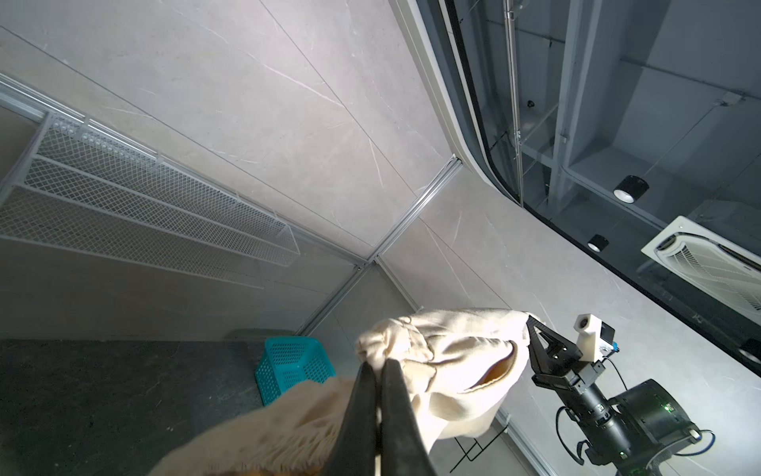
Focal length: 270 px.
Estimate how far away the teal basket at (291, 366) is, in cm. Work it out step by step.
Actual size ≈ 23.8 cm
Edges: (255, 377), (324, 348)
Apparent size = √((324 − 255)² + (377 − 348)²) = 75 px
Depth = focal length × actual size ÷ apparent size = 270 × 23.8 ÷ 75 = 85.7 cm
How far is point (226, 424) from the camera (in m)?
0.084
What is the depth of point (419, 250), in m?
0.955
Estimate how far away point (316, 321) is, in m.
1.095
